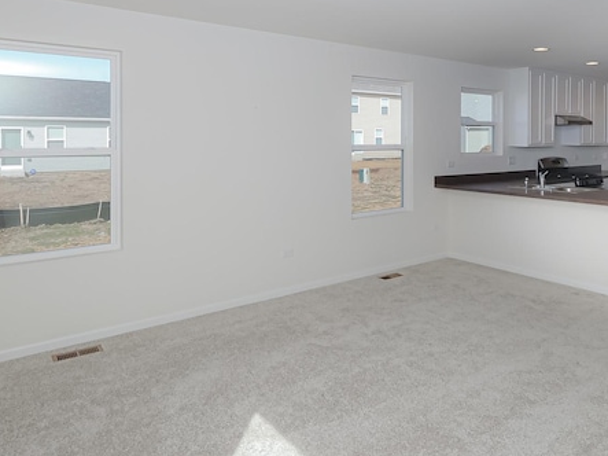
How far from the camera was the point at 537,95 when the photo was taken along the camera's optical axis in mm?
6316

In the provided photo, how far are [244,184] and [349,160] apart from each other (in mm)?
1174

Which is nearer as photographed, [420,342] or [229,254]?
[420,342]

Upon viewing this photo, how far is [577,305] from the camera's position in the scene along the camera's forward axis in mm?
4105

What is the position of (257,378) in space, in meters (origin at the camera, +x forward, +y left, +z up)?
(3.06, 0.26, -0.87)

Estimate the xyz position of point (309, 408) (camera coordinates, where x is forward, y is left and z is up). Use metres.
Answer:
(2.68, -0.03, -0.92)

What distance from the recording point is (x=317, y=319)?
13.3 ft

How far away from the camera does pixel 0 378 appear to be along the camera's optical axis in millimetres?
3235

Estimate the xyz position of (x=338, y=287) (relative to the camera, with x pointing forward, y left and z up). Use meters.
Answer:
(4.89, -0.33, -0.56)

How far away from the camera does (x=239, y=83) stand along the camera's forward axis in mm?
4248

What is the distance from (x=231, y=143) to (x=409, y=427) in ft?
8.80

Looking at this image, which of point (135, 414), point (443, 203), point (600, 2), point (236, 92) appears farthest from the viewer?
point (443, 203)

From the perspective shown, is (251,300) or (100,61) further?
(251,300)

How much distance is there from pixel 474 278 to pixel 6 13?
4.35m

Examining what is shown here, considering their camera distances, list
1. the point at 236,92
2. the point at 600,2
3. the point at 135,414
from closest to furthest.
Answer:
the point at 135,414
the point at 600,2
the point at 236,92

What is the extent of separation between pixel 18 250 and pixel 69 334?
656 millimetres

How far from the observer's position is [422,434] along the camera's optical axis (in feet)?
7.80

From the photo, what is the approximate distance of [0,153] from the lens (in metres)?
3.46

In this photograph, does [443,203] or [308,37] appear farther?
[443,203]

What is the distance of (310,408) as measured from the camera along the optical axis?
268 cm

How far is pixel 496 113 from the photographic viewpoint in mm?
6432

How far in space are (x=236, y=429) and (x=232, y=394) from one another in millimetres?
362

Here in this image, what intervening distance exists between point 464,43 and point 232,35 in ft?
7.11
